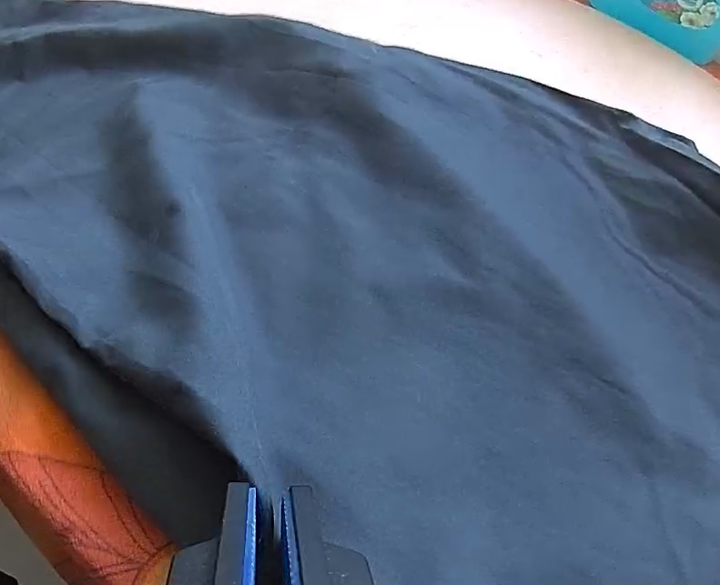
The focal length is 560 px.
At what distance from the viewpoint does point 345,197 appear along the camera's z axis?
21.4 centimetres

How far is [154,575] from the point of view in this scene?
0.414 ft

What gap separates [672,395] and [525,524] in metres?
0.074

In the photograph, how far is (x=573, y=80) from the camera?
13.12 inches

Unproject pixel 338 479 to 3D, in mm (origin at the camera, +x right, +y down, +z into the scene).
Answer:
(-5, 49, 143)

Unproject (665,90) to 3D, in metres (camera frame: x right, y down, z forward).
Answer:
(0.238, -0.157, 0.364)

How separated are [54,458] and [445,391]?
4.66 inches

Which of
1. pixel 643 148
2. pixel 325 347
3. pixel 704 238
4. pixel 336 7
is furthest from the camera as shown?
pixel 336 7

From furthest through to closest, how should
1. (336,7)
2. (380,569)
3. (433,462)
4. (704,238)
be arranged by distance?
(336,7) → (704,238) → (433,462) → (380,569)

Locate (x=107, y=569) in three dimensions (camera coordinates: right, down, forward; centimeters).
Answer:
(-6.5, 7.3, 12.5)

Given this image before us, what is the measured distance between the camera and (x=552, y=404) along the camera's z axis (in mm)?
166

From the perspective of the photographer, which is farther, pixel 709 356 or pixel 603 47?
pixel 603 47

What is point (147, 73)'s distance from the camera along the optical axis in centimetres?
26.6

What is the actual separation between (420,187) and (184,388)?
12.2 cm

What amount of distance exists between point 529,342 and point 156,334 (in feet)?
0.388

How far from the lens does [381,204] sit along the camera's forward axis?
21.3 centimetres

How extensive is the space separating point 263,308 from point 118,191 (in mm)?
82

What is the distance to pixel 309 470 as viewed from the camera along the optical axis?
0.472 feet

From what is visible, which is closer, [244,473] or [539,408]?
[244,473]

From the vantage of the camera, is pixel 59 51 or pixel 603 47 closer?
pixel 59 51

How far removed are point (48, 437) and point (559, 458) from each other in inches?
6.03

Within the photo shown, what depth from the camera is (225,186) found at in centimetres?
21.3

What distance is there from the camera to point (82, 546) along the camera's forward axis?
0.127 m
